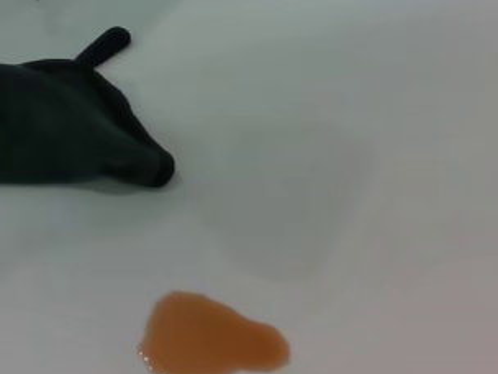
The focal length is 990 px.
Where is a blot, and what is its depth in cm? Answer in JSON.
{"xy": [210, 337], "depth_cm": 37.8}
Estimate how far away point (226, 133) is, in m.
0.479
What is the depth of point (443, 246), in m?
0.411
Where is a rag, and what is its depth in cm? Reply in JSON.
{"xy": [40, 123], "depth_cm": 44.8}
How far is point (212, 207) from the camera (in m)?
0.437
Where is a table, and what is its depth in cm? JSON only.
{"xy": [387, 0], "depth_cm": 57.1}
